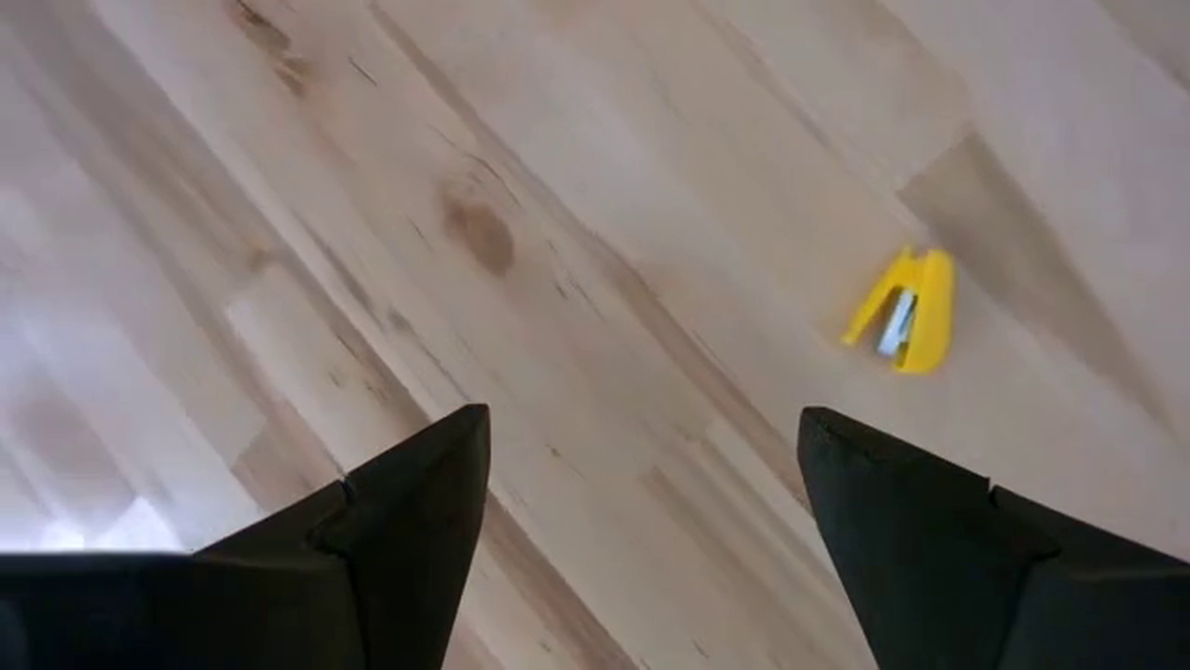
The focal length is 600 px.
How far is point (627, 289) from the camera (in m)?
0.222
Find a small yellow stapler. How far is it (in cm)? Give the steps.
Position in the image: (919, 278)
Endpoints: (889, 355), (943, 251)
Apparent size = √((943 - 889)² + (355 - 251)²) = 117 px
Actual size ≈ 3.6 cm
Depth = focal length × actual size / apparent size = 600 × 3.6 / 117 = 18.5 cm
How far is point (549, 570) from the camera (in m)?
0.232
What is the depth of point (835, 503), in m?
0.094
